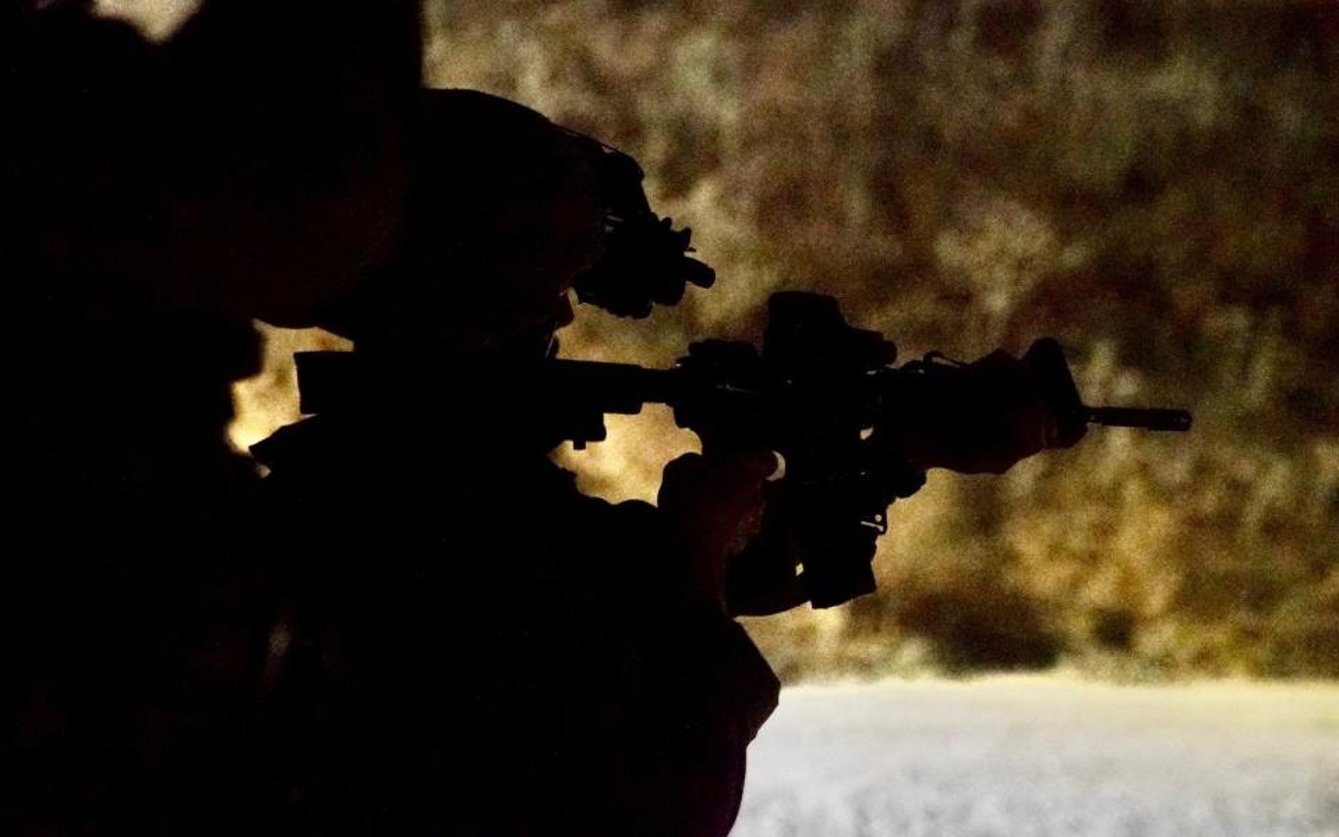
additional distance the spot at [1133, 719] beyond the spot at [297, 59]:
0.90 metres
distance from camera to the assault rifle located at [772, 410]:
1.40 metres
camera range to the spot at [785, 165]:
1.84 metres
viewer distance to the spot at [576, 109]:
1.90 metres
